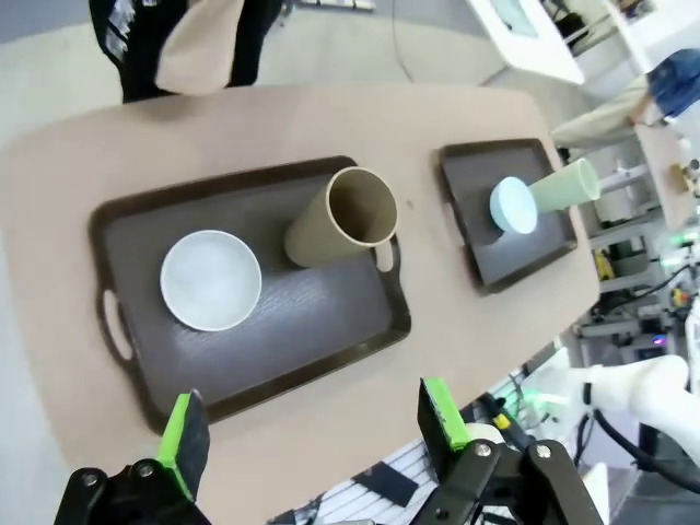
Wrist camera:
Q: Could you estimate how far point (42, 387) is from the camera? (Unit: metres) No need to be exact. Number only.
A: 0.36
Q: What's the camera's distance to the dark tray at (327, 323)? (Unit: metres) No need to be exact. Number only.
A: 0.54
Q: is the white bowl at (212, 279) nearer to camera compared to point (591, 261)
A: yep
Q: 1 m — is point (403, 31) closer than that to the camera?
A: nope
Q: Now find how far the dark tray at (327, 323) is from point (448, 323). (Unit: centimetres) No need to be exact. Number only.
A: 23
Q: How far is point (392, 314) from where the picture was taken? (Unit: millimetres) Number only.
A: 592
